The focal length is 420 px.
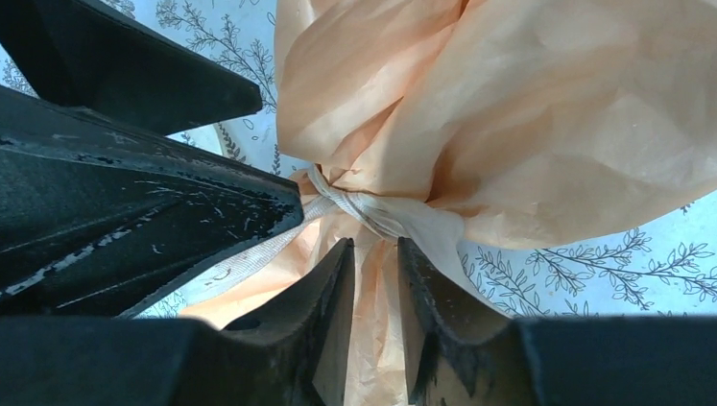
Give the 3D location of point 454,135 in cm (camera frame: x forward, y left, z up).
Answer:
(14.8, -3.5, 2.4)

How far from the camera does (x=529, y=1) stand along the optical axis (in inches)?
4.73

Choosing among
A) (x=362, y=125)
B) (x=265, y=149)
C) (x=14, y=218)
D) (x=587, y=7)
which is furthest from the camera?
(x=265, y=149)

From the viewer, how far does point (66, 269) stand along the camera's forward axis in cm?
10.6

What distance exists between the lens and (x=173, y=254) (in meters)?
0.12

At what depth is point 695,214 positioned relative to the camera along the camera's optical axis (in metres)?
0.16

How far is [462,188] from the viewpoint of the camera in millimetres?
162

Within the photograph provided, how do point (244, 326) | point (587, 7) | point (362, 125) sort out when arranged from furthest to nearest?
point (362, 125)
point (587, 7)
point (244, 326)

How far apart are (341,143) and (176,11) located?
17.7 cm

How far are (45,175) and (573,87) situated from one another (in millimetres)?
147

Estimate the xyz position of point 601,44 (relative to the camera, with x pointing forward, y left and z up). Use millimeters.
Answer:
(122, -74, 49)

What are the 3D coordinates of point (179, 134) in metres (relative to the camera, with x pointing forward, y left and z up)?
(0.262, 0.111, 0.043)

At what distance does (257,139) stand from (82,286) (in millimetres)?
143

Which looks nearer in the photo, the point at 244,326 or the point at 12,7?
the point at 244,326

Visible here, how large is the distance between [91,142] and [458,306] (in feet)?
0.27

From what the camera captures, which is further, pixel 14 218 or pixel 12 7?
pixel 12 7

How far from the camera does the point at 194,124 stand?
179mm

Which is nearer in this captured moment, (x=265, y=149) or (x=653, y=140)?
(x=653, y=140)

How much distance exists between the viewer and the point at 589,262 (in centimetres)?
17.6

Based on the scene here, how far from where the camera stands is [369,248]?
163 millimetres

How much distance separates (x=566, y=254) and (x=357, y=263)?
0.308 ft

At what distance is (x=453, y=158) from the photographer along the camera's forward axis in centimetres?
15.6

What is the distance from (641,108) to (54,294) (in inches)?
6.84
